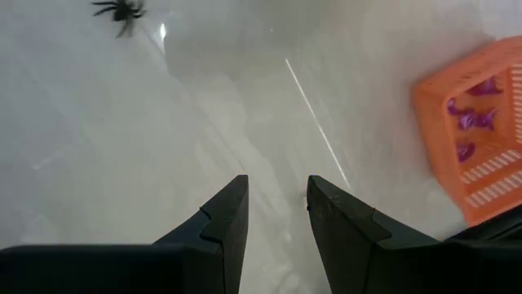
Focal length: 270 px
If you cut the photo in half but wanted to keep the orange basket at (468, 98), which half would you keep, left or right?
right
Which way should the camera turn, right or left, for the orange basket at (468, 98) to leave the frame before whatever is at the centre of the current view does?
left
